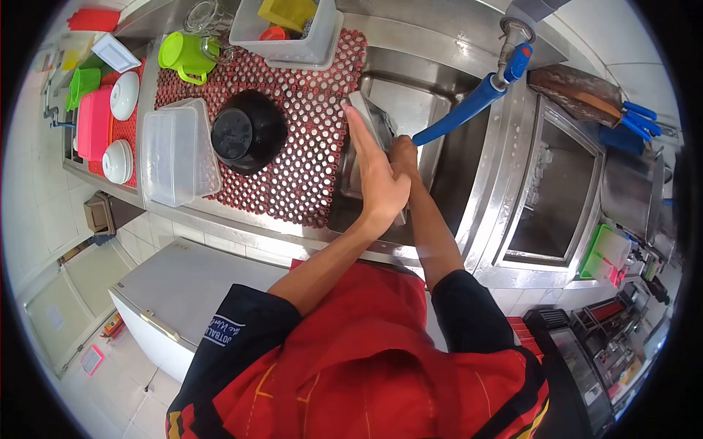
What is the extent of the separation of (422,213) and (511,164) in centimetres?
24.6

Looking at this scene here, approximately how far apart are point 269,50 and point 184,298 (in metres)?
1.84

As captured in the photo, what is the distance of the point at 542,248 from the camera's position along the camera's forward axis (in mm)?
504

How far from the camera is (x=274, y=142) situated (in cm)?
50.1

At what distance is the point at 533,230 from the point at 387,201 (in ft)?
2.36

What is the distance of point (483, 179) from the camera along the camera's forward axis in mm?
424

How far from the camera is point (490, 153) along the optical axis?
0.41 m

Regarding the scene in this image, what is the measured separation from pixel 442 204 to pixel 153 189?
891mm

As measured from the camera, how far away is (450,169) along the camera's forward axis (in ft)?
2.07

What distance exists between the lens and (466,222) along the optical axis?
0.46 m

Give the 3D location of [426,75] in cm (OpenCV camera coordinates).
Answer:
(20.8, -34.0, 49.1)

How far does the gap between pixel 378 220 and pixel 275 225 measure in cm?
29.3

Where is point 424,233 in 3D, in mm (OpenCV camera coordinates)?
(138, 50, 387)

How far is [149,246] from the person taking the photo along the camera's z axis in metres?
1.64

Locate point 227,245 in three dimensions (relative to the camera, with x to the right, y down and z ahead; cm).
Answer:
(-88.9, 30.1, 148.7)

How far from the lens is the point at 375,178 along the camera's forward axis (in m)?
0.28

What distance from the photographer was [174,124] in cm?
35.3
